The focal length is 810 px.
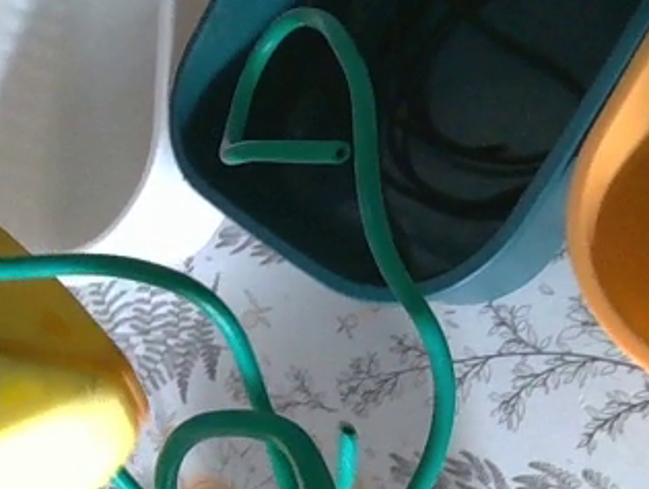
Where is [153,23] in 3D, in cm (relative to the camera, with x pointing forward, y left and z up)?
(43.6, 9.2, 11.8)

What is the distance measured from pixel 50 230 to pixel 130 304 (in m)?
0.077

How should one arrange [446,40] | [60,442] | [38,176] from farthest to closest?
[38,176] → [446,40] → [60,442]

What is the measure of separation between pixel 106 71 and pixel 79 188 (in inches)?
2.68

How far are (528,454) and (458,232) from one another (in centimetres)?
8.5

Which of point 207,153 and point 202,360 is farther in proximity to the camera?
point 202,360

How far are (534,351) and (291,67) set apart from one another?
6.28 inches

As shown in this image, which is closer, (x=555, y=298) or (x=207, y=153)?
(x=555, y=298)

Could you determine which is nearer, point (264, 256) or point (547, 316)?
point (547, 316)

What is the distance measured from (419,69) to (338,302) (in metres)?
0.101

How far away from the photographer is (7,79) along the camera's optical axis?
44.8cm

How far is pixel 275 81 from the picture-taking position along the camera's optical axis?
0.347m

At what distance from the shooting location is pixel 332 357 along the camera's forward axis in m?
0.327

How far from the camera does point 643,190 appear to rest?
244 mm

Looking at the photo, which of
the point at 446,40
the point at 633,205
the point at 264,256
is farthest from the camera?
the point at 264,256

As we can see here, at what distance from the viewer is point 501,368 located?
286 mm

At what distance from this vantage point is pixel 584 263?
0.696ft

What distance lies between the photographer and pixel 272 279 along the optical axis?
1.161 ft

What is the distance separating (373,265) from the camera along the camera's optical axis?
0.963ft

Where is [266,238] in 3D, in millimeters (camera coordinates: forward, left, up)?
(274, 20, 2)

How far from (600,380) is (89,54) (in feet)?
1.103

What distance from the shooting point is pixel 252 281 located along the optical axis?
360mm

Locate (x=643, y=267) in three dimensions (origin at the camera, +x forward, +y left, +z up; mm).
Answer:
(244, -97, -7)
